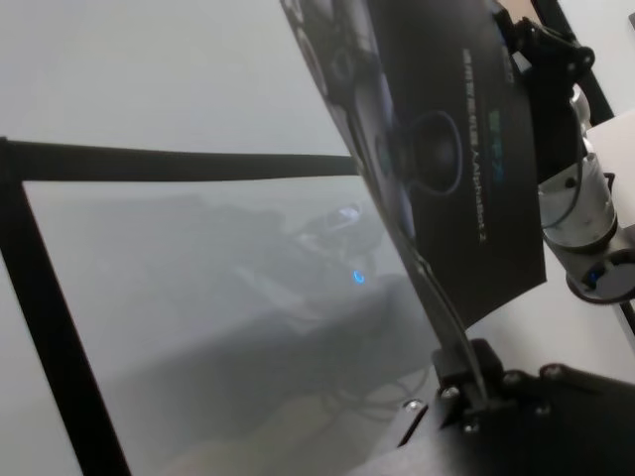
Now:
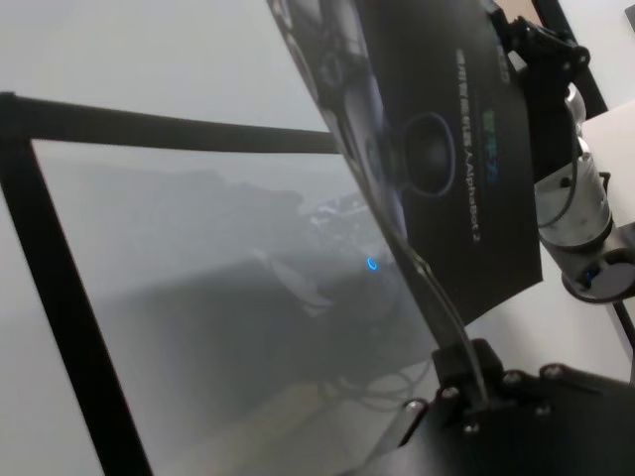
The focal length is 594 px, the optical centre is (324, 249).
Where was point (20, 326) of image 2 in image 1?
[12, 365]
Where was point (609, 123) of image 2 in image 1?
[615, 129]
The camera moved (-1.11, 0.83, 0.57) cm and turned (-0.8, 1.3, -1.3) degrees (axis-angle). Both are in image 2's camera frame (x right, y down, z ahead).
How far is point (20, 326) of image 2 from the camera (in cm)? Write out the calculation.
Match in image 1: (12, 365)
Lens distortion: small
Without the rotation = (12, 365) rotated by (0.8, -1.3, 1.3) degrees = (-7, 350)
Parallax in x = -7 - 20 = -27 px
Pixels from centre = -7 - 324 = -331 px
Depth = (focal length · move right - pixels from centre · move ahead) / parallax = (594 · (-1.11) - (-331) · 0.57) / (-27) = (-659.34 - (-188.67)) / (-27) = -470.67 / (-27) = 17.4 cm
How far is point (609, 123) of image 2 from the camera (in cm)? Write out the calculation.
Match in image 1: (615, 129)
Lens distortion: small
Without the rotation = (615, 129) rotated by (0.8, -1.3, 1.3) degrees = (602, 128)
Parallax in x = 602 - 609 = -7 px, too small to triangulate
Depth by eye ≈ 109.0 cm
